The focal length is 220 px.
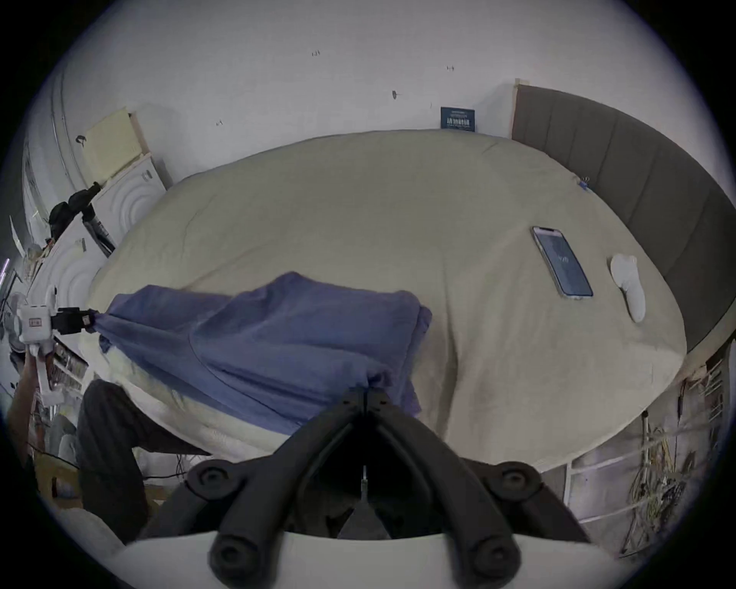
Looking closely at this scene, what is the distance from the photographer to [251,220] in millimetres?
390

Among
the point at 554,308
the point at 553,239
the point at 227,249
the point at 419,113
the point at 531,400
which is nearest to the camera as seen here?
the point at 531,400

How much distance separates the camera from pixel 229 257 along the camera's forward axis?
1.069 feet

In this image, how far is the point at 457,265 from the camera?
0.264 meters

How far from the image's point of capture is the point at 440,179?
1.344 feet

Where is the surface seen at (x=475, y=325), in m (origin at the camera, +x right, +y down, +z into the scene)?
(0.115, 0.032, 0.213)

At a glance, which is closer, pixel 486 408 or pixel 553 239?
pixel 486 408

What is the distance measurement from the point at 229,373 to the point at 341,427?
163 millimetres

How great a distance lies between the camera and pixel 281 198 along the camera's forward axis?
17.05 inches

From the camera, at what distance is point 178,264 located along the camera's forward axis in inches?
13.47

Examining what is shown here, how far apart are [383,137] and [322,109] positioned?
1.358 ft

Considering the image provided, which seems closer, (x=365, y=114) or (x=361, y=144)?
(x=361, y=144)

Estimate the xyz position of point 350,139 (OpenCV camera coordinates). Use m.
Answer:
(-0.074, -0.641, 0.750)

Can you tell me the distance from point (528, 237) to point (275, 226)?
0.437m

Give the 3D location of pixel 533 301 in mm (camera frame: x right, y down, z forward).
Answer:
(202, 8, 219)

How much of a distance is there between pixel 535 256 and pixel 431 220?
173 millimetres

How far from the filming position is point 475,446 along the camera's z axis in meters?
0.144

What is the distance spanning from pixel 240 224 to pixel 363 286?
320mm

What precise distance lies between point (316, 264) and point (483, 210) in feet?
0.970

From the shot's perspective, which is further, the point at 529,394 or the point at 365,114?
the point at 365,114

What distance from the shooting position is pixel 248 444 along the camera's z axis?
0.155 metres

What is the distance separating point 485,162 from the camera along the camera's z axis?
18.32 inches

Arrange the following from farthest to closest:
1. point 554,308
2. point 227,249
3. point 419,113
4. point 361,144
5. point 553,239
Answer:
point 419,113 → point 361,144 → point 227,249 → point 553,239 → point 554,308
